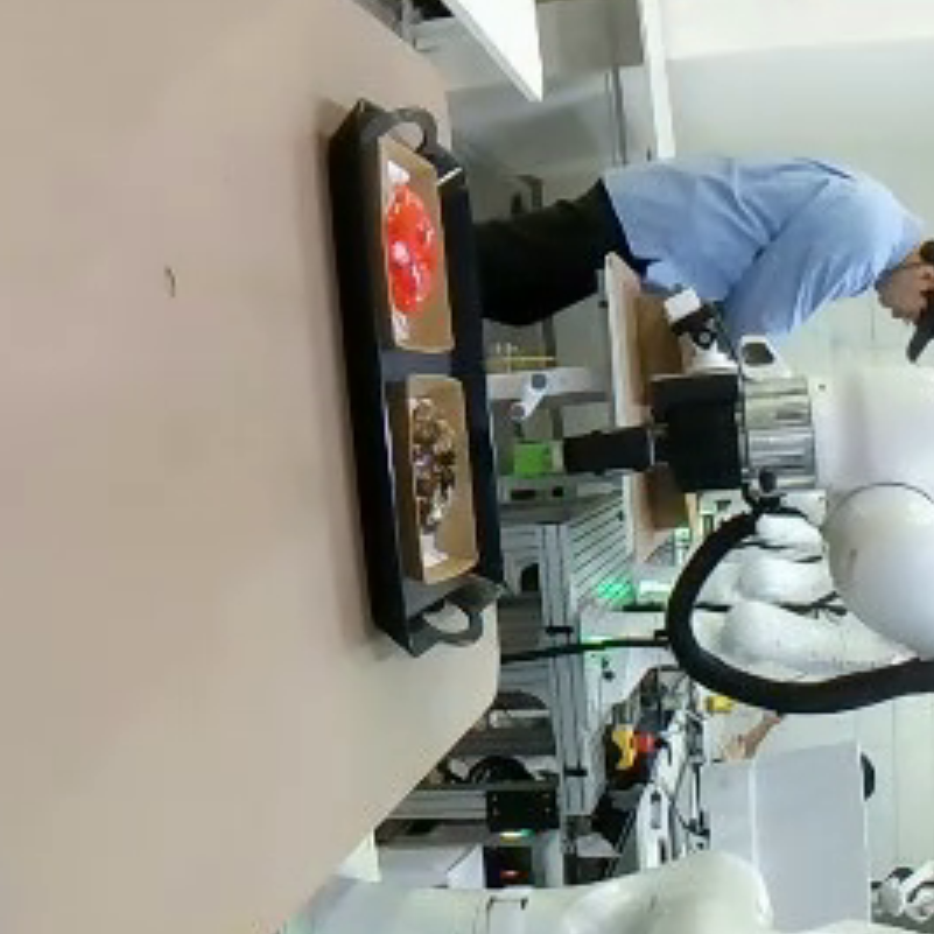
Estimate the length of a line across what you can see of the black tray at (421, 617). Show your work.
True size ≈ 39.9 cm
Opposite edges: (392, 114), (440, 640)
Size in the image = √((440 - 392)² + (640 - 114)²) = 528 px
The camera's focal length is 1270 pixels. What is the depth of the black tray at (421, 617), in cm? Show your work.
Distance from the camera = focal length · true size / size in the image = 1270 · 39.9 / 528 = 96.0 cm
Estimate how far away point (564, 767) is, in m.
2.751
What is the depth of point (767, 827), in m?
2.964
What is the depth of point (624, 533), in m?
2.940
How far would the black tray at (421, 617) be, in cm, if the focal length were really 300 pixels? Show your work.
Distance from the camera = focal length · true size / size in the image = 300 · 39.9 / 528 = 22.7 cm
